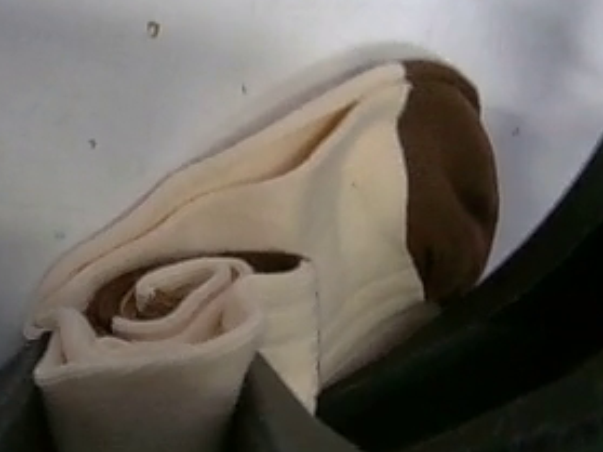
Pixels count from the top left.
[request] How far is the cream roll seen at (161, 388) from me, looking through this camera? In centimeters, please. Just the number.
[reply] 12.6
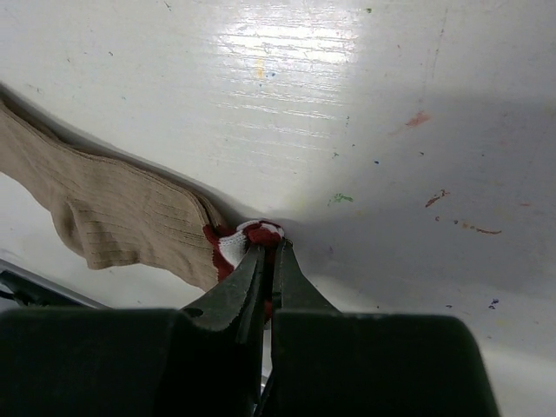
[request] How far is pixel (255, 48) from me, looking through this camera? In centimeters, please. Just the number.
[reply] 9.6
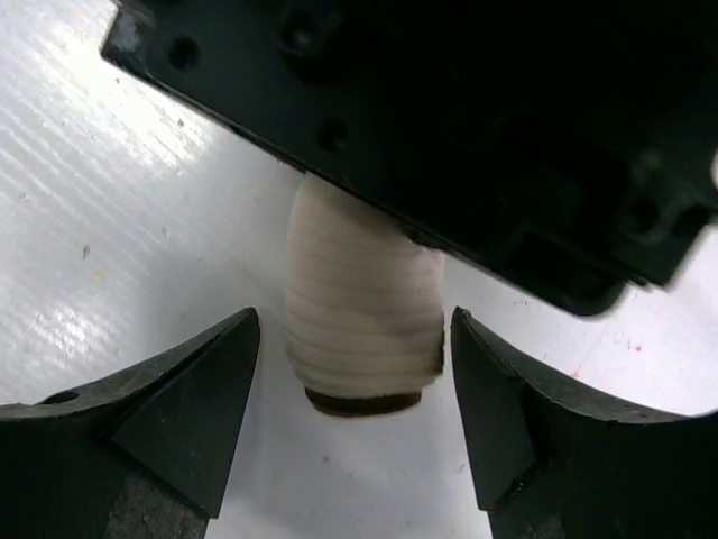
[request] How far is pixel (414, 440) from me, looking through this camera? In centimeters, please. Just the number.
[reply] 17.4
